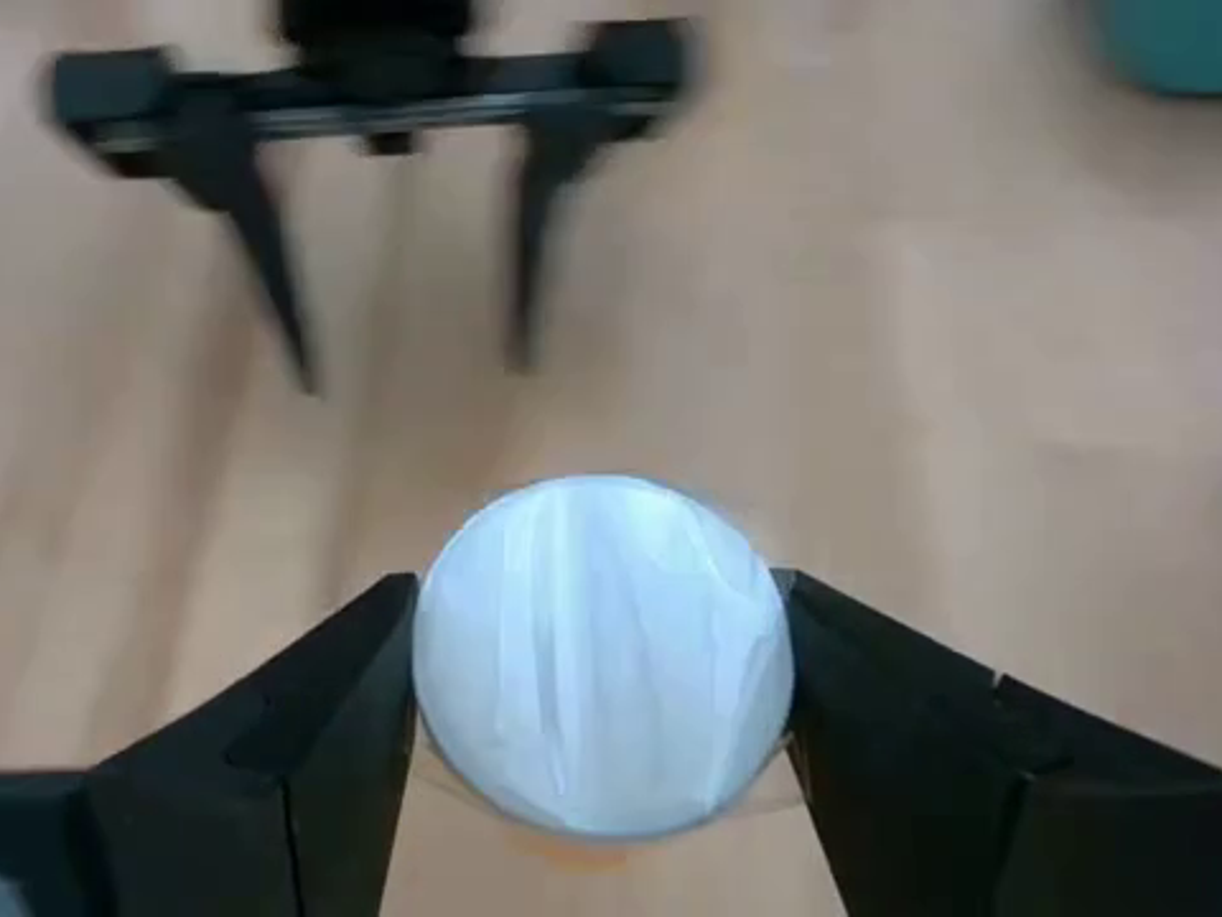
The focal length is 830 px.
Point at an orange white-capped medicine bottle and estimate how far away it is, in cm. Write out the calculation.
Pixel: (604, 653)
Opposite edges: (413, 657), (793, 657)
Apparent size = 793 − 413 = 380 px
Actual size ≈ 4.3 cm
Depth = focal length × actual size / apparent size = 830 × 4.3 / 380 = 9.4 cm
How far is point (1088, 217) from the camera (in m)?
0.333
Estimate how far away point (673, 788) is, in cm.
8.5
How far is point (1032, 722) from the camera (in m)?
0.065
